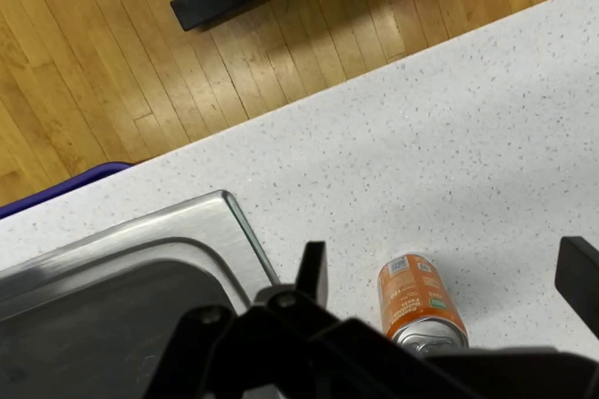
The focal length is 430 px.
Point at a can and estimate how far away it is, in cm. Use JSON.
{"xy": [412, 291], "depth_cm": 30.7}
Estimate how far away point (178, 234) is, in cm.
36.1
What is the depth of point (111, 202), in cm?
35.4
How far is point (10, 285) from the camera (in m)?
0.368
